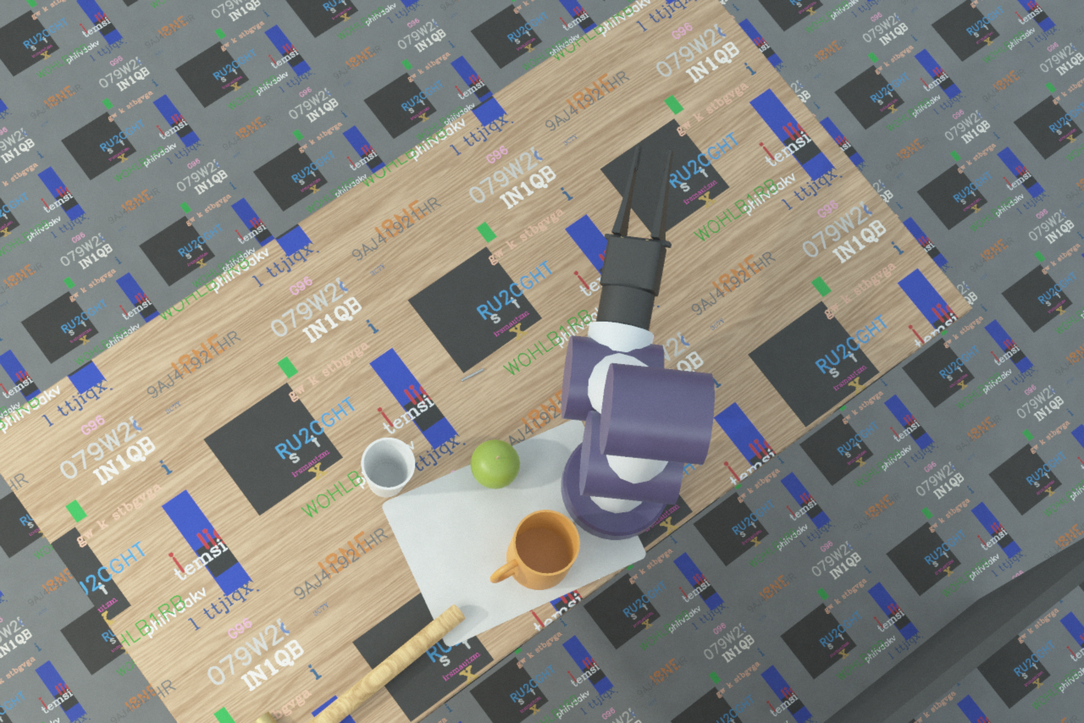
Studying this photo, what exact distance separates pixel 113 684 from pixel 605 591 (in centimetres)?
82.4

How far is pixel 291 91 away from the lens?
12.138 feet

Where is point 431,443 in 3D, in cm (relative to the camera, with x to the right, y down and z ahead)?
(-14.8, 10.9, 277.0)

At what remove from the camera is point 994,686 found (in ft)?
11.545

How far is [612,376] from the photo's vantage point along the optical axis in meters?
2.394

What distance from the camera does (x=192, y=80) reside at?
12.094 feet

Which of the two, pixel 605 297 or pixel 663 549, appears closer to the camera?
pixel 605 297

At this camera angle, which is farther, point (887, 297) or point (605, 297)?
point (887, 297)

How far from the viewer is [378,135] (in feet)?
12.114

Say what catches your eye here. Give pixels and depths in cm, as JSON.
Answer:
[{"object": "mug", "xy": [540, 550], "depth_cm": 273.9}]

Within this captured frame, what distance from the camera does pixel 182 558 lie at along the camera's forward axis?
105.98 inches

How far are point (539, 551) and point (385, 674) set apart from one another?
0.262 m

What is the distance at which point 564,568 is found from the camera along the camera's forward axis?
8.647 feet

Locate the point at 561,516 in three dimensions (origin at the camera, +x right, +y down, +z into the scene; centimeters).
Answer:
(2.4, 19.8, 265.6)

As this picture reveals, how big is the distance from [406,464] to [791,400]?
541 millimetres

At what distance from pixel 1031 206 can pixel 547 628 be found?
1.188 metres

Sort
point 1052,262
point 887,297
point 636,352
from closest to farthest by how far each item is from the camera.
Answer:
point 636,352 → point 887,297 → point 1052,262

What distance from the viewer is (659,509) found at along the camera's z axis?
2739 mm
